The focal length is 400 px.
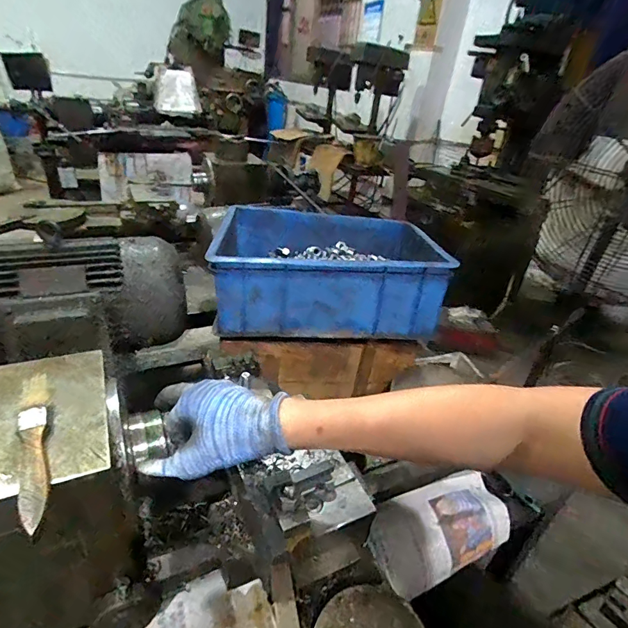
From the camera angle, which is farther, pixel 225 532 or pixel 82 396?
pixel 225 532

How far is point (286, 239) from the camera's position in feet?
2.88

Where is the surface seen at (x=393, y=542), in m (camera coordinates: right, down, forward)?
(0.109, 0.312, 0.548)

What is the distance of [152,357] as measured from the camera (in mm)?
875

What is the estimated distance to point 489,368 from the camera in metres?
2.35

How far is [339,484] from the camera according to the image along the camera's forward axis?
1.376ft

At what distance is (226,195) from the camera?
1.32 meters

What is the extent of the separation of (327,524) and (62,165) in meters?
2.72

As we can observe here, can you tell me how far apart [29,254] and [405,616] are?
0.66m

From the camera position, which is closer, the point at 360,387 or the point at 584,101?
the point at 360,387

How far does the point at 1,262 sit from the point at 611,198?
1.50 metres

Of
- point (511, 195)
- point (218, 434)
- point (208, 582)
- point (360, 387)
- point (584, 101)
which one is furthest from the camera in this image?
point (511, 195)

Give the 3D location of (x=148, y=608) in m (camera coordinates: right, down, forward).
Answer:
(-0.159, 0.283, 0.386)

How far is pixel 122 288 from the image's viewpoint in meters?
0.62

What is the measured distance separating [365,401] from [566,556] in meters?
1.55

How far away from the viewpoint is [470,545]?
581mm

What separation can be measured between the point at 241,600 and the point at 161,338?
16.02 inches

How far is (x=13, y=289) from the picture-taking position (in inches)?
22.29

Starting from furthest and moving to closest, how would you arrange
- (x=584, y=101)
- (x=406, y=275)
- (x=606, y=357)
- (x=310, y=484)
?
(x=606, y=357)
(x=584, y=101)
(x=406, y=275)
(x=310, y=484)

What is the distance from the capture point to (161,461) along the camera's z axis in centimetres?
33.5

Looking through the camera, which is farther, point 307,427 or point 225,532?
point 225,532

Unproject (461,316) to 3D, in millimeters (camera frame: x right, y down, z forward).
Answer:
(857, 13, 2339)

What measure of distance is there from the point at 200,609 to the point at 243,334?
370 millimetres
